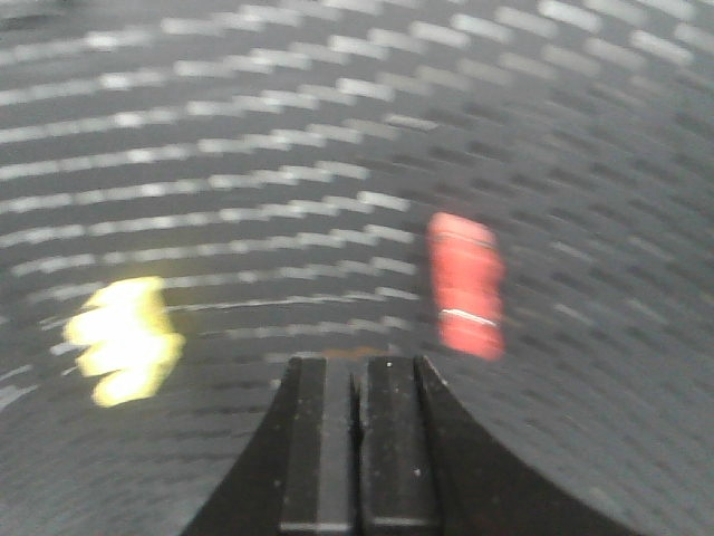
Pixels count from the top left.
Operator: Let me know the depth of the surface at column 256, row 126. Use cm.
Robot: approx. 24 centimetres
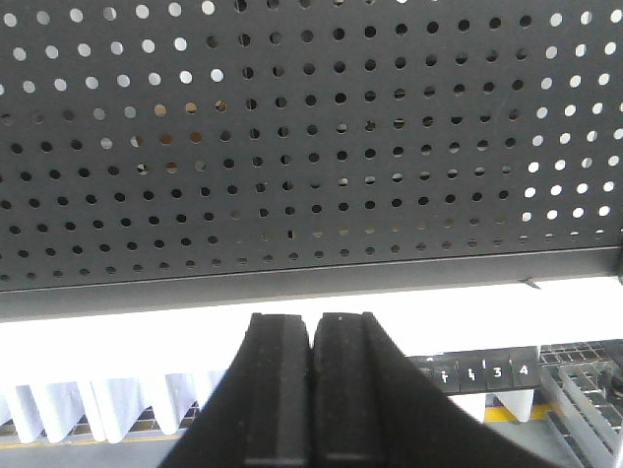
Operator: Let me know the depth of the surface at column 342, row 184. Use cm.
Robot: approx. 29 centimetres
